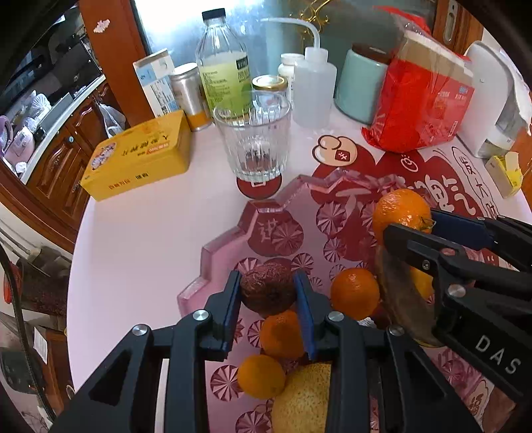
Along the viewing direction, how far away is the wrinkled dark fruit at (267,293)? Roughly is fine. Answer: About 4 in.
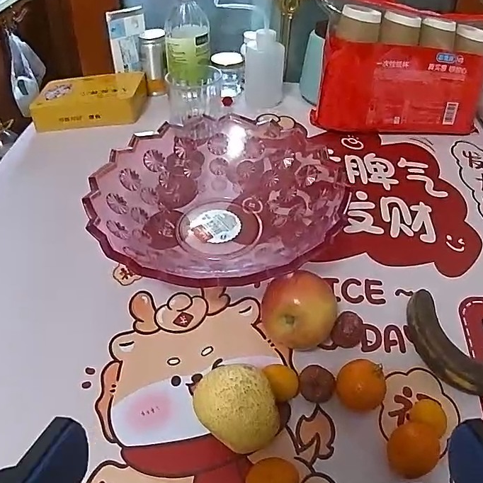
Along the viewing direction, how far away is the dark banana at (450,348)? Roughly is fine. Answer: About 15 in.
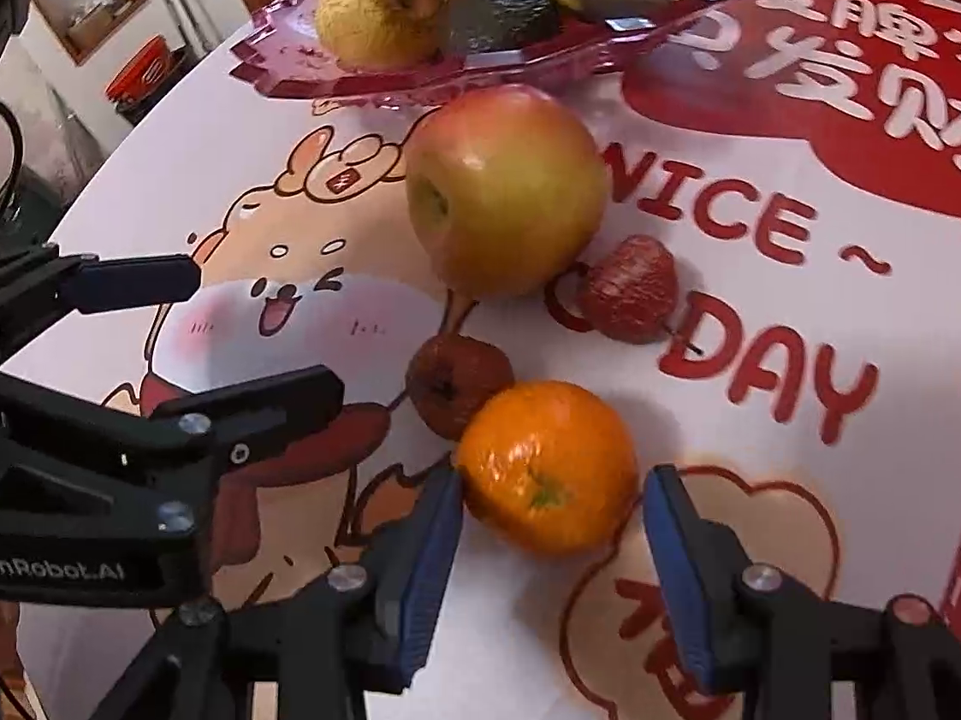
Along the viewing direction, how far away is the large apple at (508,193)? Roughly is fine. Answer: About 5 in.
